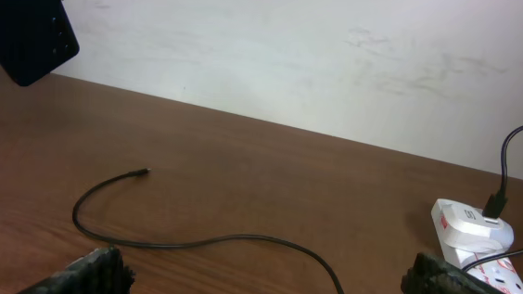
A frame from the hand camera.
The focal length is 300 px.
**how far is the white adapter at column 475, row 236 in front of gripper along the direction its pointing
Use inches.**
Roughly 7.3in

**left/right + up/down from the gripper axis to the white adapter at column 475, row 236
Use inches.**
8.7in right; 5.7in down

